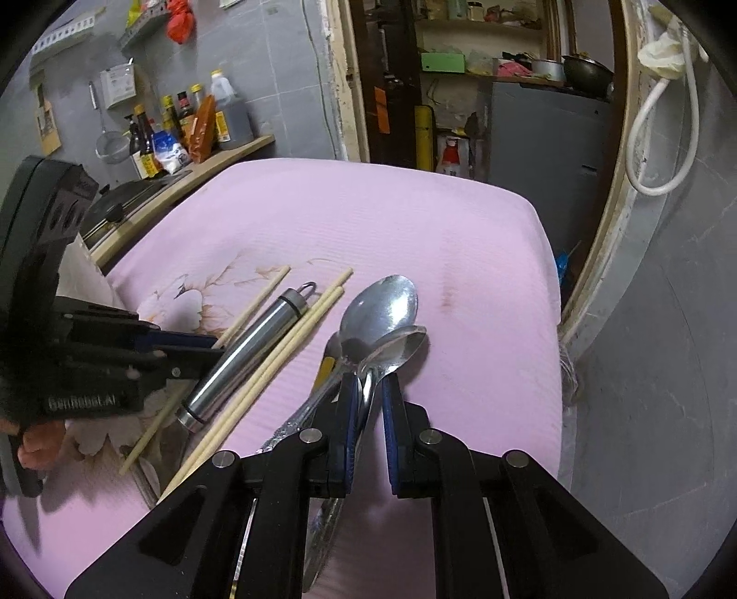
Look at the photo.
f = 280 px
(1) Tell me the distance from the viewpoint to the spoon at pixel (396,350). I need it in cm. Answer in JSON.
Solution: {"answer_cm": 13.5}
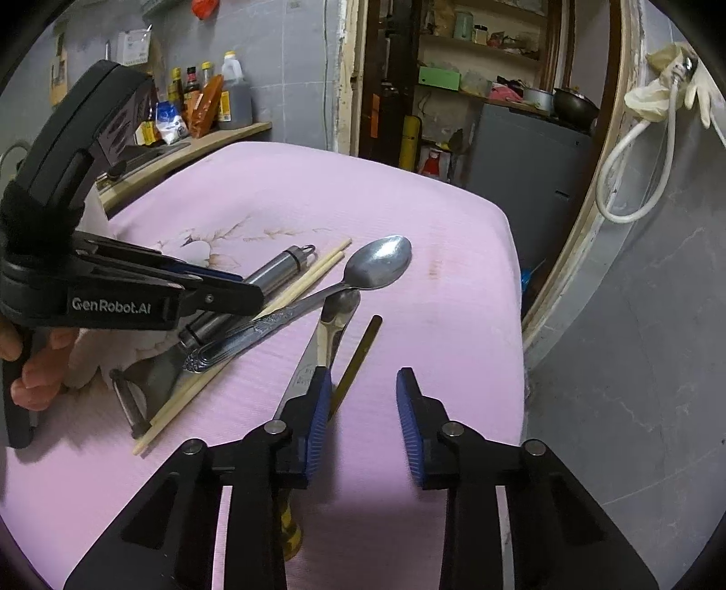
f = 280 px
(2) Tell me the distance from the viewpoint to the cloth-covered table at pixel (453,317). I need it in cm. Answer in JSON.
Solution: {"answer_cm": 16.9}
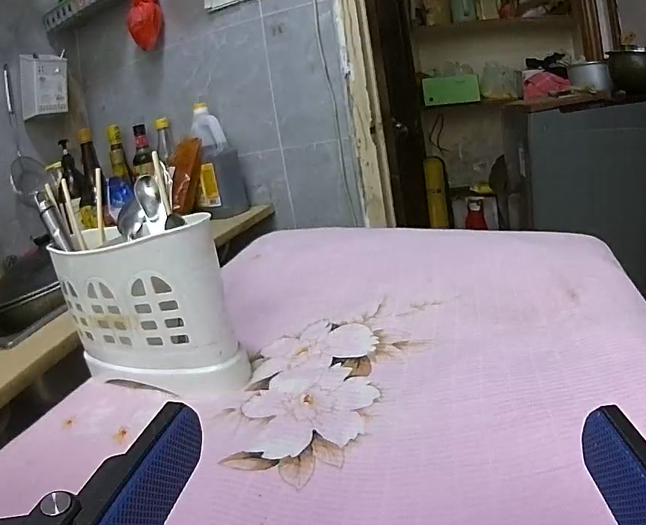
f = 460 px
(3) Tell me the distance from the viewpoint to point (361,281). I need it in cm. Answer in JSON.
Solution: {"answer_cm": 47.5}
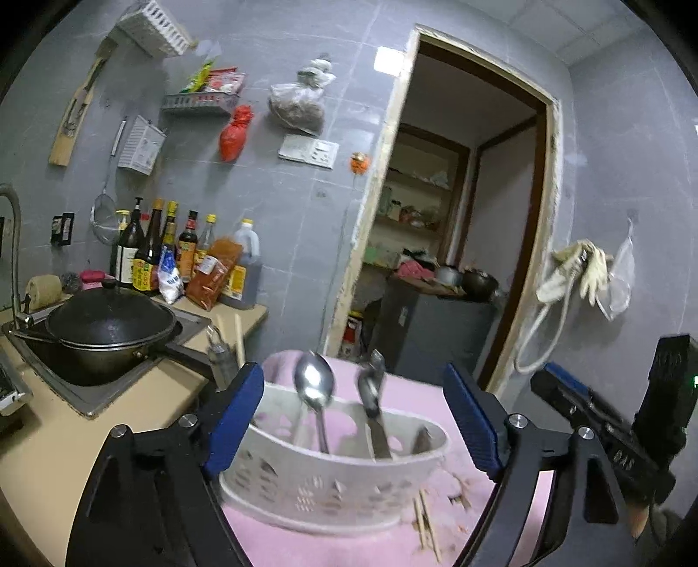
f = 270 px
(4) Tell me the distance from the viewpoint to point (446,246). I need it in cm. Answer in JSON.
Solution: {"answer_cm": 202.9}
